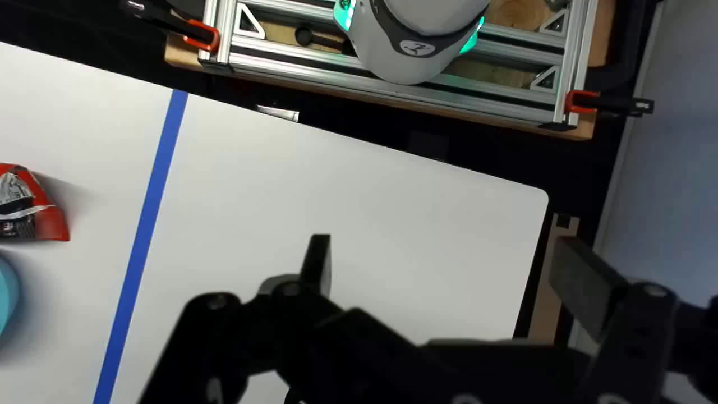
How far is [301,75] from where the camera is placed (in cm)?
55.8

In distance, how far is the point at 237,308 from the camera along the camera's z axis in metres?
0.108

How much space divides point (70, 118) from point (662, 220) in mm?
1398

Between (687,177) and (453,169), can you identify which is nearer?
(453,169)

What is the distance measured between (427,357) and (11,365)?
31.11 inches

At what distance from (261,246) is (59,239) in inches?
11.54

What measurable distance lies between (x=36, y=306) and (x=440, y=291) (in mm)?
621

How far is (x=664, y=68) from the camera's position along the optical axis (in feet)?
4.134

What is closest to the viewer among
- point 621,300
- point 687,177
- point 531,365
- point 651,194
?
point 531,365

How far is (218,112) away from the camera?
2.062 ft

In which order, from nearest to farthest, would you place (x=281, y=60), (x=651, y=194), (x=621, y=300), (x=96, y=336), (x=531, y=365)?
(x=531, y=365)
(x=621, y=300)
(x=281, y=60)
(x=96, y=336)
(x=651, y=194)

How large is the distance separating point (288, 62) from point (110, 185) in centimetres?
32.6

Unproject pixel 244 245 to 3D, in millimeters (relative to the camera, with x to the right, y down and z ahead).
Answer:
(-183, 65, 644)

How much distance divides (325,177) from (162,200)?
25.0 centimetres

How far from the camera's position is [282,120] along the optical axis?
63.8 cm

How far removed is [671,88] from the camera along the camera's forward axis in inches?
47.89

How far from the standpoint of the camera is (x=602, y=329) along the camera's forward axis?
12.7 cm

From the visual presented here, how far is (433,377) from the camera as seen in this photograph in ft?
0.245

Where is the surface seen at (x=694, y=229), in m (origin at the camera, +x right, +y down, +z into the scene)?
(0.838, 0.066, 1.041)

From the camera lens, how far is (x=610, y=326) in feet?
0.306

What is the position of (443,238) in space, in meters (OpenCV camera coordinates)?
(0.133, 0.056, 0.672)

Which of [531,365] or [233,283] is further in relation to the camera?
[233,283]

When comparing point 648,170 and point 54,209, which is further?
point 648,170
